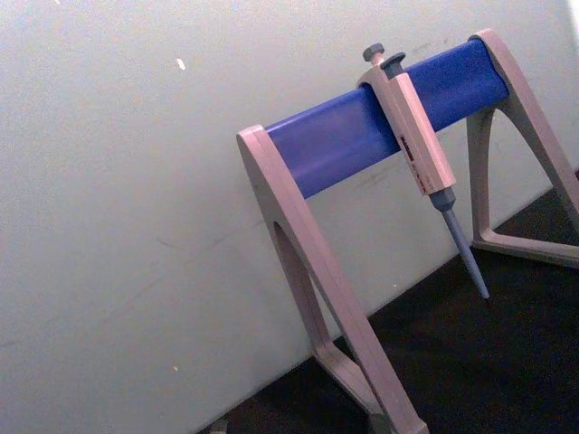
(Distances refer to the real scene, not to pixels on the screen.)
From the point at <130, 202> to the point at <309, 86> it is 22.5 centimetres.
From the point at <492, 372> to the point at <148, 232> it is 31.4 centimetres.
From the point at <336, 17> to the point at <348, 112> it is 24.9 centimetres.
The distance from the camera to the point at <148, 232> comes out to 36.0 centimetres.
